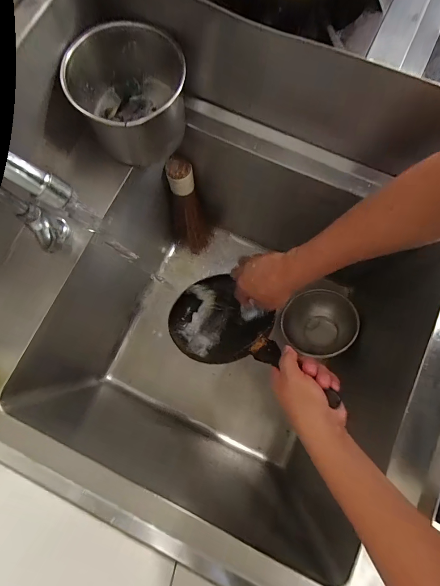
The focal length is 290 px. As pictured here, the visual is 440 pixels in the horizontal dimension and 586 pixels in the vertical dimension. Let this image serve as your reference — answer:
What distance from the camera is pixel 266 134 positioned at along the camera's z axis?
47.0 cm

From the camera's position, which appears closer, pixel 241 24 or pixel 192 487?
pixel 241 24

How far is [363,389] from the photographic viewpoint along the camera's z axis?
0.743m

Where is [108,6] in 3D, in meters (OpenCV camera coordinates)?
(-0.150, -0.388, 0.396)

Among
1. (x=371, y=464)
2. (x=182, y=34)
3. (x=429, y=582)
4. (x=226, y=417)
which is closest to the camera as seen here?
(x=429, y=582)

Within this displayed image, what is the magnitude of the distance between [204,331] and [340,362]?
16.55 inches

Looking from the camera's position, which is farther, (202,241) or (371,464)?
(202,241)

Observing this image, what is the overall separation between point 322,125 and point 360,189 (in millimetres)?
112

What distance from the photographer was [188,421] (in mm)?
709

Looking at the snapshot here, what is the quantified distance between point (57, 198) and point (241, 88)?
1.135 feet

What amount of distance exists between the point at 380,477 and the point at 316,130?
457mm

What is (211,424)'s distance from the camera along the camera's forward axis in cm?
71.2

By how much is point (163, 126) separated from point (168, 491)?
519 millimetres

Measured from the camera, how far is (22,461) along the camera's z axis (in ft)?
1.248

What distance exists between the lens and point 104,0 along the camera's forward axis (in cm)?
38.8

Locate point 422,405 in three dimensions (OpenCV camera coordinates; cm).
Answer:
(27.1, 15.1, 39.3)

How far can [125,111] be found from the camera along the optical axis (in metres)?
0.469

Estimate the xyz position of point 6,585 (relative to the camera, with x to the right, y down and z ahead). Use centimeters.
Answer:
(-17.4, 23.9, 23.9)

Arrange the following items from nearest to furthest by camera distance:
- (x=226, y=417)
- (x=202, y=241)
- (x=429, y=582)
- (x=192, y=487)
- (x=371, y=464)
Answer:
(x=429, y=582) → (x=371, y=464) → (x=192, y=487) → (x=226, y=417) → (x=202, y=241)

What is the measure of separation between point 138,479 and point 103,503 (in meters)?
0.047

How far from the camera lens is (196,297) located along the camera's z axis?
598 mm

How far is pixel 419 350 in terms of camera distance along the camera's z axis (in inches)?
27.66

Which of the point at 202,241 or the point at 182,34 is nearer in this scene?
the point at 182,34
